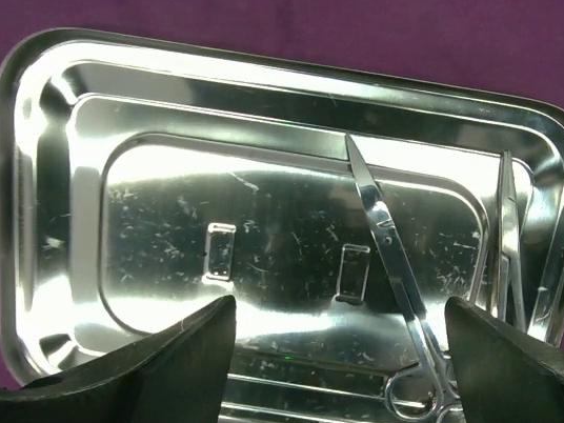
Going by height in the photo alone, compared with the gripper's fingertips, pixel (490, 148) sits higher.
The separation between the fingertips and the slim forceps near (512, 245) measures 8.0 centimeters.
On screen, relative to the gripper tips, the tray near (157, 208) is higher.
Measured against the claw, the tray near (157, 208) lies left.
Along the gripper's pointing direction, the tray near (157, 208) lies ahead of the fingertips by 4.7 centimeters.
